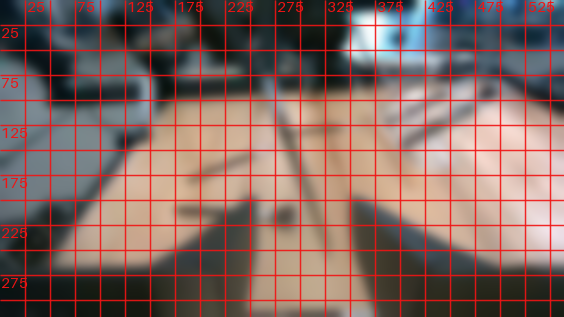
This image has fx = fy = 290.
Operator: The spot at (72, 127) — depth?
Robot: 2336 millimetres.
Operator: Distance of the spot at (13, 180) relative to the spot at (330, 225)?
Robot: 2293 millimetres.
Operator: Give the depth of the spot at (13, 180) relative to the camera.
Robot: 1798 millimetres.
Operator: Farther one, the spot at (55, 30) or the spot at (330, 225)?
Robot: The spot at (55, 30).
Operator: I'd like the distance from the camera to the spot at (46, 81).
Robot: 606 millimetres.
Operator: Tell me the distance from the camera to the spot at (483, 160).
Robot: 386 millimetres.
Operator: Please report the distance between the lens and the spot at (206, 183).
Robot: 384 millimetres.
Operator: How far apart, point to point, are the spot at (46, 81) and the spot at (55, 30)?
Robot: 4121 millimetres.
